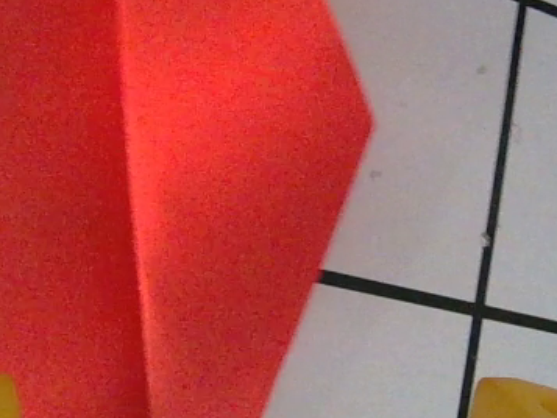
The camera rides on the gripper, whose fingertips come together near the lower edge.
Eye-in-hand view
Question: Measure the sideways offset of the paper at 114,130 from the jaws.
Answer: Taken left-right from the claw, the paper at 114,130 is located 3.2 cm to the left.

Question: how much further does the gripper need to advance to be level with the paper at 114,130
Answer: Moving straight along its axis, the tool tip reaches the level of the paper at 114,130 after 7.4 cm.

